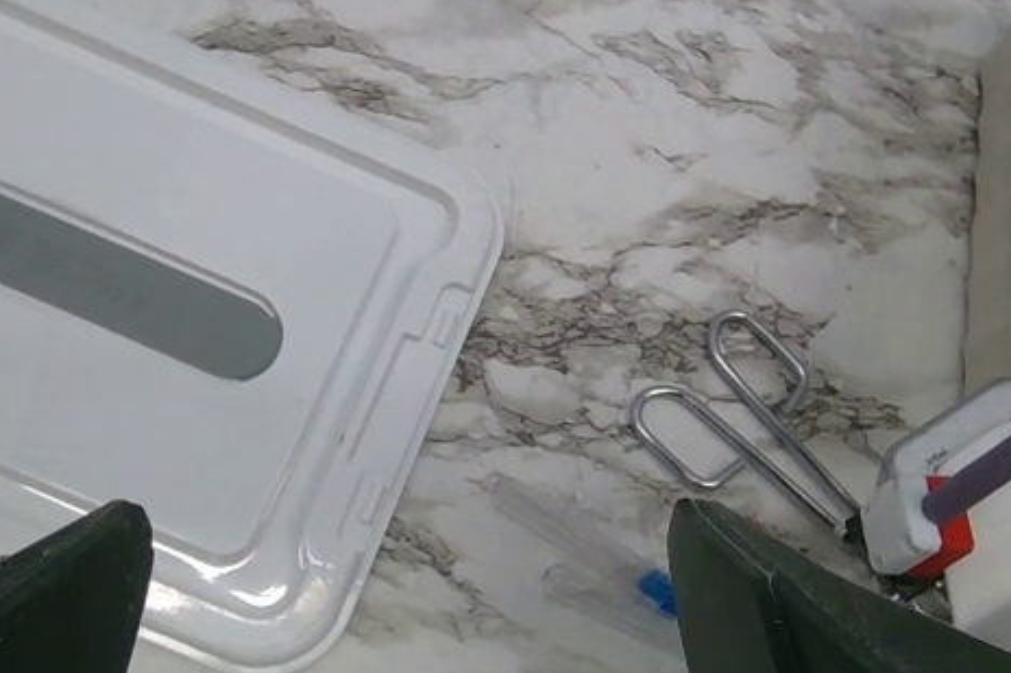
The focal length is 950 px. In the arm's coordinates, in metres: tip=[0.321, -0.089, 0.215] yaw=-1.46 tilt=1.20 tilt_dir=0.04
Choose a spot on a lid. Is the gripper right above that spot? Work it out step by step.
Lid: at (11, 273)
Where the gripper would land: (334, 630)
Error right in the picture ≈ -0.120 m
Error up in the picture ≈ 0.122 m
Picture right, in the arm's axes = (cos(yaw), sin(yaw)) = (cos(-1.46), sin(-1.46)) = (0.111, -0.994)
Picture up, in the arm's axes = (-sin(yaw), cos(yaw)) = (0.994, 0.111)
Move = error right * picture right + error up * picture up = -0.120 * (0.111, -0.994) + 0.122 * (0.994, 0.111) = (0.108, 0.133) m
New position = tip + move = (0.321, -0.089) + (0.108, 0.133) = (0.429, 0.044) m
Length of the move = sqrt(0.108^2 + 0.133^2) = 0.171 m
Lined up (within 0.02 m)? 0.171 >= 0.02, so no
